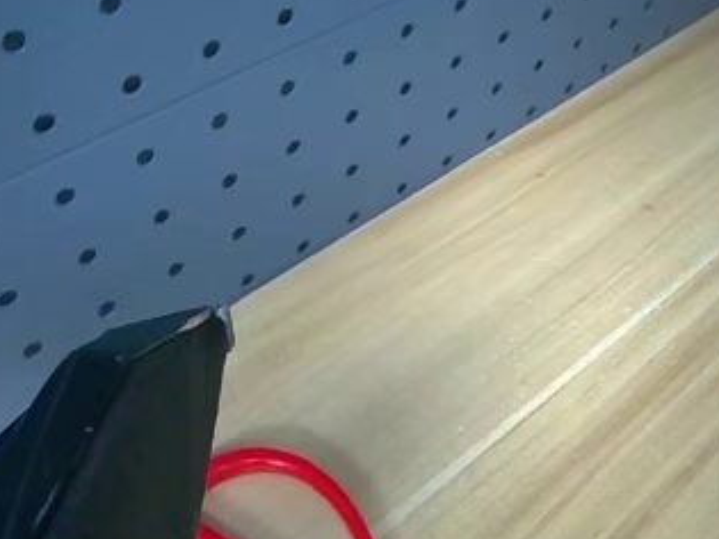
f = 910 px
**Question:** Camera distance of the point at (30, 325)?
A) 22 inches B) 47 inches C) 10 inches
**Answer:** C) 10 inches

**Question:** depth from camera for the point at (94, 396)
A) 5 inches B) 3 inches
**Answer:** B) 3 inches

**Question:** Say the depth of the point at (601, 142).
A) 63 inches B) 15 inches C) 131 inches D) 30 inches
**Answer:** B) 15 inches

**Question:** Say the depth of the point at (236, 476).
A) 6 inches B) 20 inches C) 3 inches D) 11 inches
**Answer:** D) 11 inches

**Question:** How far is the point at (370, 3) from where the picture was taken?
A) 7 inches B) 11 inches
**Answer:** B) 11 inches

